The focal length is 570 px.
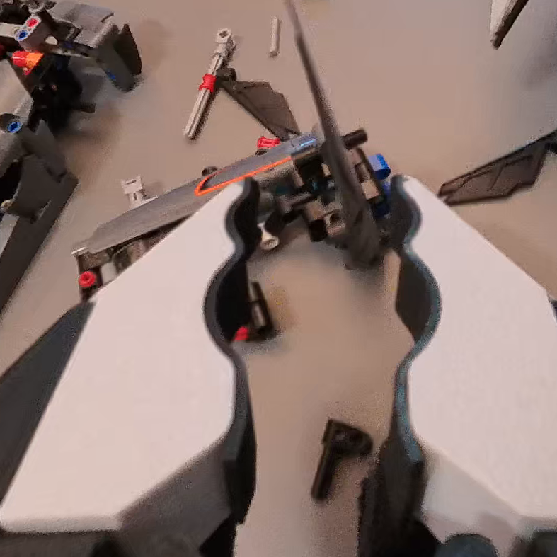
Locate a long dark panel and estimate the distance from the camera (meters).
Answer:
(324, 107), 0.174 meters

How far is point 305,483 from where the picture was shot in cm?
18.6

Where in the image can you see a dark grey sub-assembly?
(180, 209)

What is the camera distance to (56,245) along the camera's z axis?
25.3 cm

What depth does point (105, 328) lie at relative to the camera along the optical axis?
0.091 meters

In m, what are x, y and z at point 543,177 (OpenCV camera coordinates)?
(0.103, -0.039, 0.209)

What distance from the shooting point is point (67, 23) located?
10.56 inches

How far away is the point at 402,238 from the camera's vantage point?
11.7cm

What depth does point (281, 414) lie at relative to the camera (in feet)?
0.647

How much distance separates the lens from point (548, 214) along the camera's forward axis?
20.2 centimetres

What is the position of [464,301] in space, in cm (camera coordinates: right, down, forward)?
(3.1, 0.3, 9.1)

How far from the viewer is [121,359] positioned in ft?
0.279
